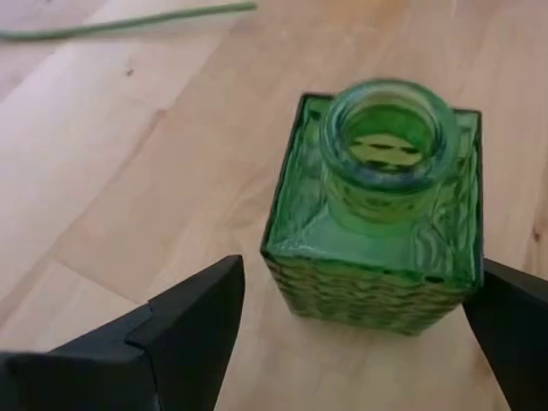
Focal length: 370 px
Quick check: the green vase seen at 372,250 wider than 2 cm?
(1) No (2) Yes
(2)
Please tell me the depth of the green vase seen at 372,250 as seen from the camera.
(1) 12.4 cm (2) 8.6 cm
(2)
